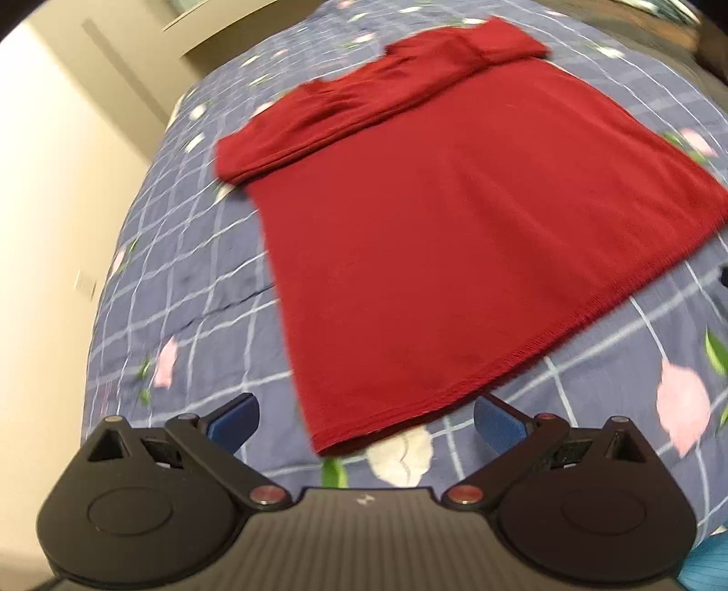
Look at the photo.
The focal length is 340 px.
Can you tell how far point (317, 207) is from the camera?
A) 28.1 cm B) 16.2 cm
Answer: A)
Say the depth of point (631, 216).
A) 18.0 cm B) 11.5 cm
Answer: A)
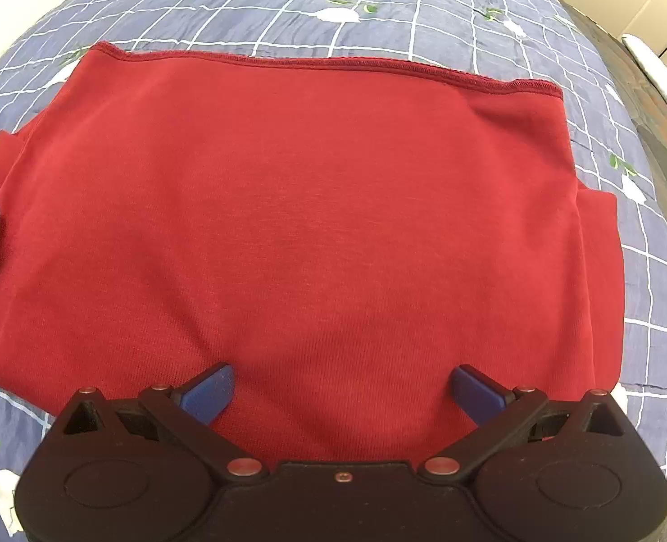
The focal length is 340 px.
Can you tell how far point (455, 327) is from the camera?
A) 23.4 cm B) 14.6 cm C) 5.7 cm D) 9.1 cm
Answer: B)
Say the depth of point (102, 408).
A) 19.3 cm B) 6.8 cm C) 32.6 cm D) 11.5 cm
Answer: B)
